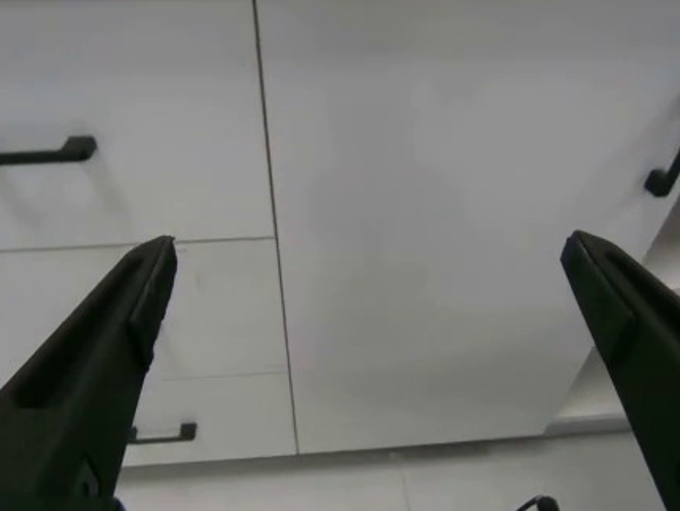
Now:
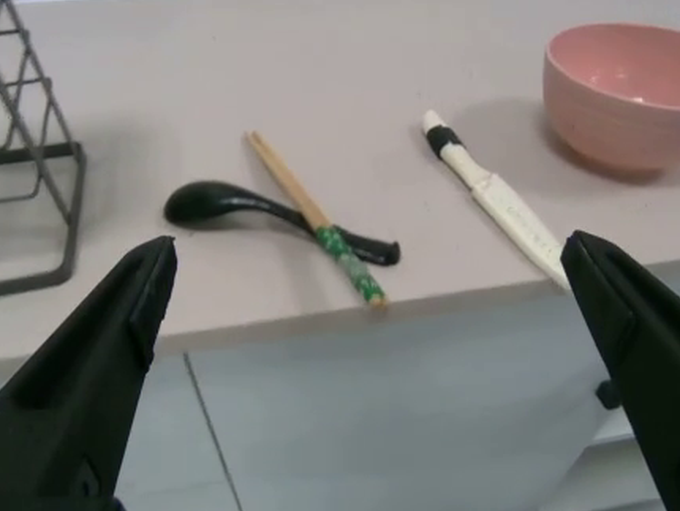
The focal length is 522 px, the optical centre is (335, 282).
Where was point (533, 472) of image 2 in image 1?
[571, 304]
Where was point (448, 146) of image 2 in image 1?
out of view
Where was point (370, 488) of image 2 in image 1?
[409, 283]
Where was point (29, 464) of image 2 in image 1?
on the gripper
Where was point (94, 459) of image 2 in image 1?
on the gripper
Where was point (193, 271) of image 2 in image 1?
out of view
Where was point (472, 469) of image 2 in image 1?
[510, 278]
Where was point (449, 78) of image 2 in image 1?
out of view
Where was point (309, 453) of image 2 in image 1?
[355, 203]
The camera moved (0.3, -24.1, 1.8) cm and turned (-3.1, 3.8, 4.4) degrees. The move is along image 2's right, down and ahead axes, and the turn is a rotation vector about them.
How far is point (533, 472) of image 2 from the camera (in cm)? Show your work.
In image 1: (571, 304)
Lens distortion: small
With the camera's turn undone = (571, 304) rotated by (3.1, -3.8, -4.4) degrees = (530, 259)
Parallax in y = 259 - 472 = -213 px
Pixels from centre = 259 - 282 = -23 px
Depth = (focal length · move down - pixels from centre · move ahead) / parallax = (522 · (-24.1) - (-23) · 1.8) / (-213) = (-12580.2 - (-41.4)) / (-213) = -12538.8 / (-213) = 58.9 cm
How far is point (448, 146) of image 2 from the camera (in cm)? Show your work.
In image 1: out of view, so can't triangulate
Depth by eye ≈ 39.6 cm
